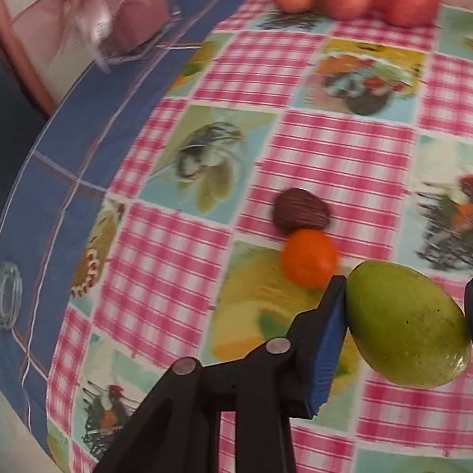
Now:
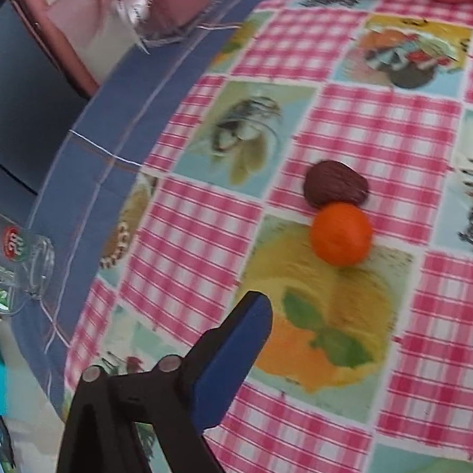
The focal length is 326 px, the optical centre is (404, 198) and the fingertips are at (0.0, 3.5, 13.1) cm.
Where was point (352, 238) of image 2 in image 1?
[320, 261]
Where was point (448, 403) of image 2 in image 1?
[420, 407]
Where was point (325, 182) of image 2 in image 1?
[292, 209]
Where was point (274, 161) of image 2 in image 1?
[240, 188]
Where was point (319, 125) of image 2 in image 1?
[281, 152]
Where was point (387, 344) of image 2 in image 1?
[359, 357]
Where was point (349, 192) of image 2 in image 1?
[315, 218]
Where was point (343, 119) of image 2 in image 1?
[304, 146]
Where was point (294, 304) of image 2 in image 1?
[269, 325]
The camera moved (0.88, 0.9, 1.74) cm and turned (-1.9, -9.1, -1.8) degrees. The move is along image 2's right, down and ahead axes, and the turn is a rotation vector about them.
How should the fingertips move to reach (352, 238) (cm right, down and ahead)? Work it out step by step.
Match in image 1: (320, 261)
Lens distortion: too large to triangulate
Estimated depth ≈ 18.6 cm
Right of the camera = (x − centre x) × depth / focal length = (352 − 404) × 18.6 / 326 = -3.0 cm
Down from the camera = (y − centre y) × depth / focal length = (238 − 198) × 18.6 / 326 = 2.3 cm
Offset = (right, down, depth) − fingertips = (-3.0, 2.3, 18.6) − (0.0, 3.5, 13.1) = (-3.0, -1.2, 5.5) cm
Would the fingertips close on that exact spot? no
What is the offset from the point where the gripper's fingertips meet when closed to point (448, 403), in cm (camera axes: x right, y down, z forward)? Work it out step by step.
Match in image 1: (420, 407)
Lens distortion: too large to triangulate
Estimated depth ≈ 16.7 cm
Right of the camera ≈ 2.7 cm
Down from the camera ≈ 12.4 cm
Offset = (right, down, depth) − fingertips = (2.7, 12.4, 16.7) − (0.0, 3.5, 13.1) = (2.7, 8.9, 3.6) cm
Would the fingertips close on that exact spot? no
